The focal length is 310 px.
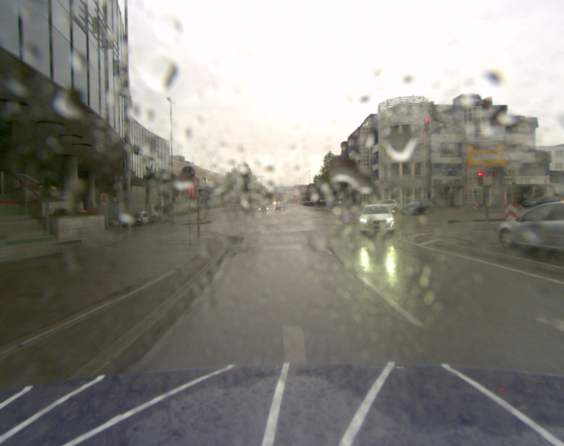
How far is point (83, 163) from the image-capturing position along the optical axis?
2503cm

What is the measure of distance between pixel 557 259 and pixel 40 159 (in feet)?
91.8

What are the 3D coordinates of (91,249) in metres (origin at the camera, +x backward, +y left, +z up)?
(-10.77, 6.48, -0.87)

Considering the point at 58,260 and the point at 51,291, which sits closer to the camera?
the point at 51,291

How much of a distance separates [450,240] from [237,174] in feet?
180

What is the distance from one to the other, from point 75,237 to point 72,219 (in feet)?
2.05

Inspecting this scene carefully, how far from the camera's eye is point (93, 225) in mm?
11805

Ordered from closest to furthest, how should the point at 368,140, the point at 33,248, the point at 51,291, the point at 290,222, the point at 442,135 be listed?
the point at 51,291 < the point at 33,248 < the point at 290,222 < the point at 442,135 < the point at 368,140

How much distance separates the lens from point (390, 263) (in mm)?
8023

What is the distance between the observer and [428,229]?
15.2 metres

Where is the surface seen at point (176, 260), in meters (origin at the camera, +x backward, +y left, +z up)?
(-9.57, 3.21, -1.14)

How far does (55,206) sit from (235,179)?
5217cm

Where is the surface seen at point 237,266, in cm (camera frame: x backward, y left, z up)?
(-898, 126, -122)

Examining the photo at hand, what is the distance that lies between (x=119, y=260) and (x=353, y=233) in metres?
10.5

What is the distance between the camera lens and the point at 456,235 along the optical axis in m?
12.6

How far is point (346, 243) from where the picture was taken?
12211 mm

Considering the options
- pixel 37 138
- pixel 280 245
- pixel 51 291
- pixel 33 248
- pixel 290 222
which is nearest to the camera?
pixel 51 291

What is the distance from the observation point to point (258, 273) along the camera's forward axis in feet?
26.0

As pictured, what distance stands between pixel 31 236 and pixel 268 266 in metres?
7.52

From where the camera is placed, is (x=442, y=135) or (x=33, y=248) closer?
(x=33, y=248)

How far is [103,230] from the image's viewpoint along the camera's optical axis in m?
12.8

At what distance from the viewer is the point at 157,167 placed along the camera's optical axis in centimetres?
4579

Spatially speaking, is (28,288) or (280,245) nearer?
(28,288)
